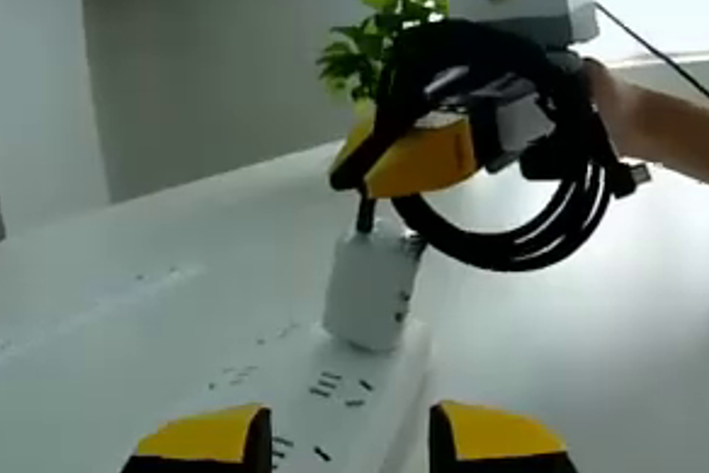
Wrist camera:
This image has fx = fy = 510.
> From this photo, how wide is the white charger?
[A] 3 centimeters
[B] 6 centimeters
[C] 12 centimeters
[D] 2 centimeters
[A]
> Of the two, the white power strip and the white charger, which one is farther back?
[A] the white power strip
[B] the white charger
[B]
